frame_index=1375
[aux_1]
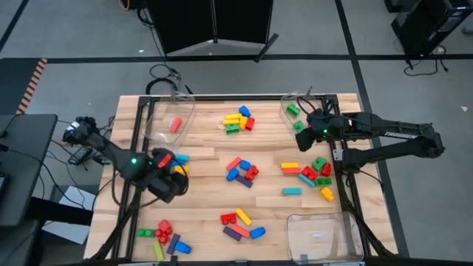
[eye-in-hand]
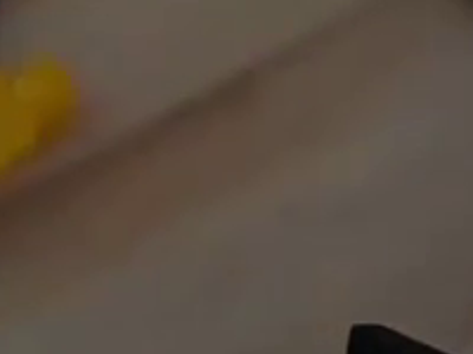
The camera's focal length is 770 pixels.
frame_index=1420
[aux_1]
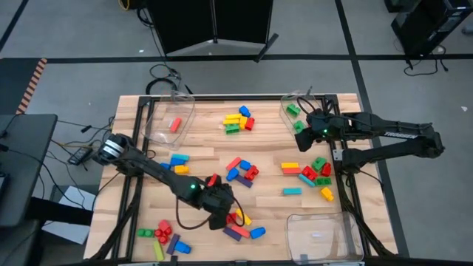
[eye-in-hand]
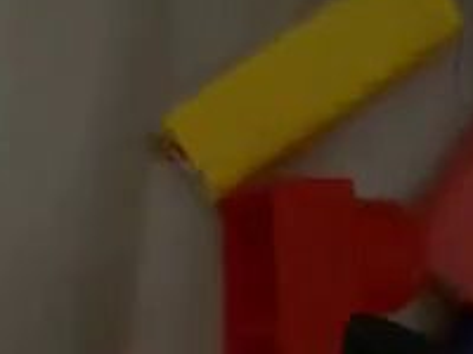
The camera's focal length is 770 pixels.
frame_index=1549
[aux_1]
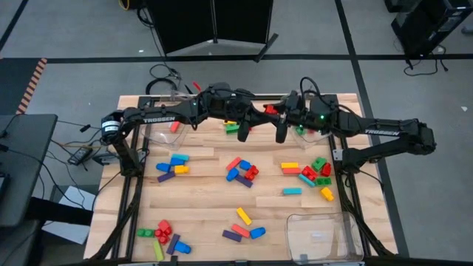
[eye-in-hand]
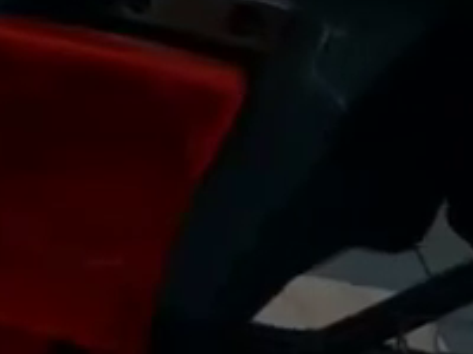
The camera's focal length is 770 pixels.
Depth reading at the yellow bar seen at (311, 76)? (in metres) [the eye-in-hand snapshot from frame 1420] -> 0.191
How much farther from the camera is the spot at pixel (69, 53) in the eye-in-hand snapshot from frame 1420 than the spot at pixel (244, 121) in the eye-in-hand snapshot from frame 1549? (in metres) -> 0.109
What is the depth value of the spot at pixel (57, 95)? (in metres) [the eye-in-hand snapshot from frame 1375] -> 0.275
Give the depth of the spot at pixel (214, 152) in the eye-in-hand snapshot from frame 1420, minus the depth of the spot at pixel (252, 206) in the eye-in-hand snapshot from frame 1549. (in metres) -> 0.103
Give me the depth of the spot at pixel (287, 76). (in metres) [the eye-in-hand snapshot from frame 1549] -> 0.092
